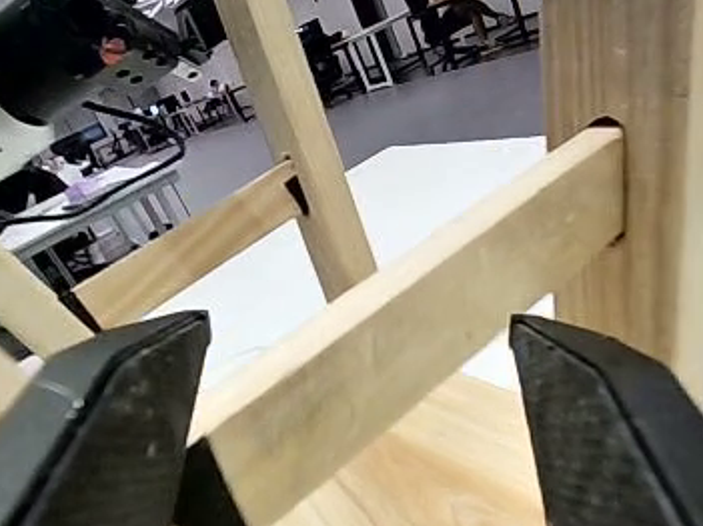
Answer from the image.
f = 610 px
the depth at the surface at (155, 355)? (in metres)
roughly 0.078 m
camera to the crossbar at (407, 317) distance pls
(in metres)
roughly 0.116 m
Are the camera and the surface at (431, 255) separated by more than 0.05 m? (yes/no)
yes
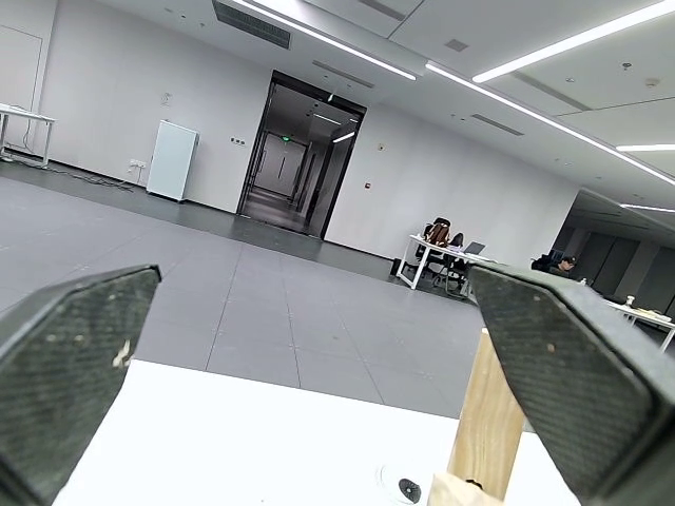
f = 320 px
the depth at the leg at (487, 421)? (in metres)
roughly 0.223 m
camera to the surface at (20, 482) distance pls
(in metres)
roughly 0.050 m
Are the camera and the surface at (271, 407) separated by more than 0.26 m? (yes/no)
yes
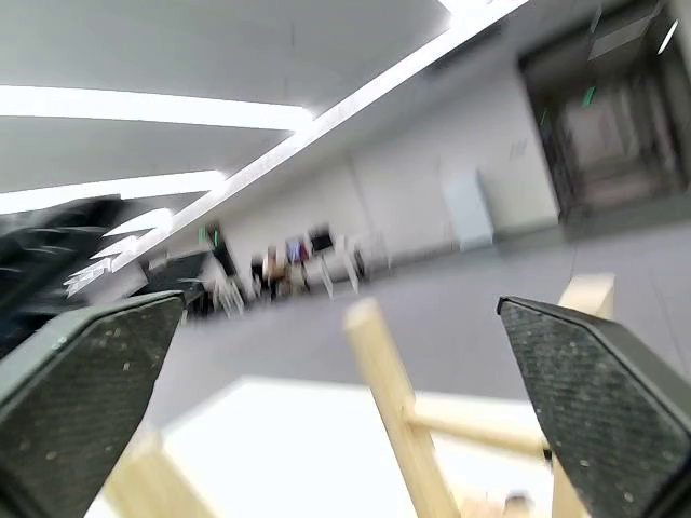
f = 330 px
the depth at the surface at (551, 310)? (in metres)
roughly 0.076 m
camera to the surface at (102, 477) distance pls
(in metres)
roughly 0.063 m
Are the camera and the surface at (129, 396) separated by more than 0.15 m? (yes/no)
no
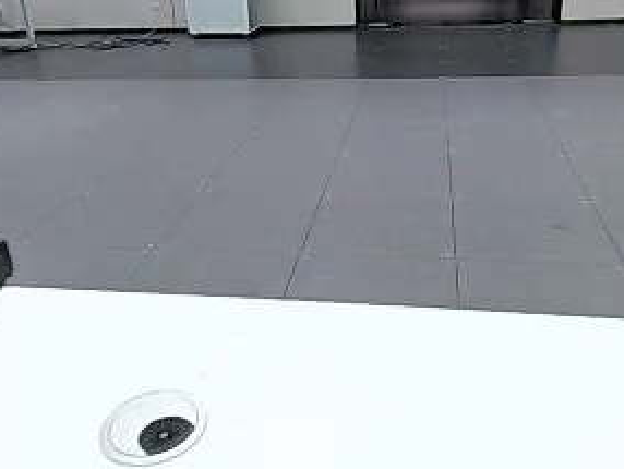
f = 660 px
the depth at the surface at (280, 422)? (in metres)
roughly 0.376 m
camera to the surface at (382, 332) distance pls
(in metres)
roughly 0.443 m
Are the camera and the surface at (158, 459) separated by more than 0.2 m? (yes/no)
yes
